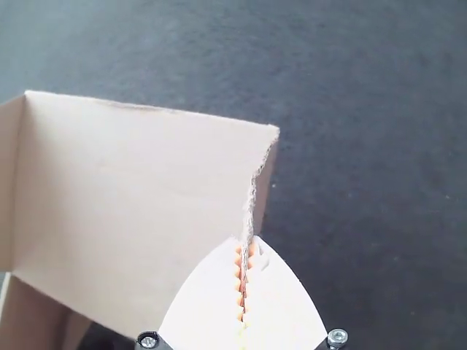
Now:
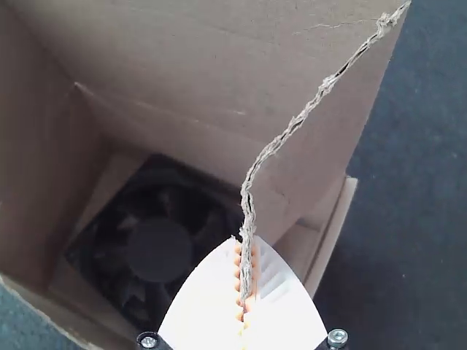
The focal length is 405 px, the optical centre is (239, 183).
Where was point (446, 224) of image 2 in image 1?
[387, 331]
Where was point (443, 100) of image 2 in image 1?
[382, 197]
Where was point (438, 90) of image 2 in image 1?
[376, 187]
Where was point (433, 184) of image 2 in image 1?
[372, 294]
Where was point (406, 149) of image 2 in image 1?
[340, 265]
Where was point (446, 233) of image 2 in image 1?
[388, 340]
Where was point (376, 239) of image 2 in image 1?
out of view
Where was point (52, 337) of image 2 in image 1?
out of view
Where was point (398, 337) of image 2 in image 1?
out of view
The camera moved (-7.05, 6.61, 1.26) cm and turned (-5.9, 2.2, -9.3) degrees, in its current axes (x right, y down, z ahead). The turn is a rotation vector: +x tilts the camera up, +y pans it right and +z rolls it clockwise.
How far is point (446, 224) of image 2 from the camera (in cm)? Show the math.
Same point in image 1: (387, 331)
Lens distortion: too large to triangulate
Depth by eye ≈ 25.7 cm
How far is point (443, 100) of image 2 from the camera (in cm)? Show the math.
Same point in image 1: (382, 197)
Lens distortion: too large to triangulate
Depth by eye ≈ 28.7 cm
